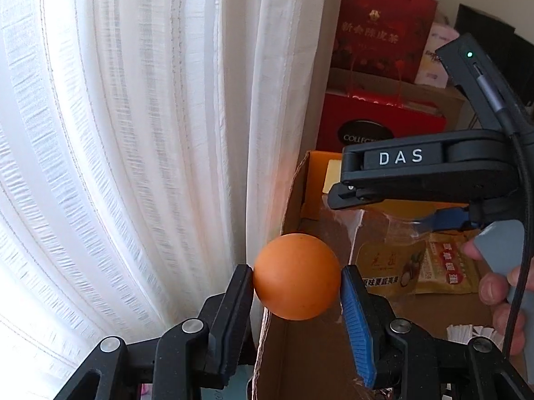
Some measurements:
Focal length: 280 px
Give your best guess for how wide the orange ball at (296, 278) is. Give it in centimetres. About 3.6 centimetres
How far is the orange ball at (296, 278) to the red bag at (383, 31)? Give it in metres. About 0.532 metres
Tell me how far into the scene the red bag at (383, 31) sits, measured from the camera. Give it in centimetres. About 45.3 centimetres
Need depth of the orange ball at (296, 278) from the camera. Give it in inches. About 4.2 inches
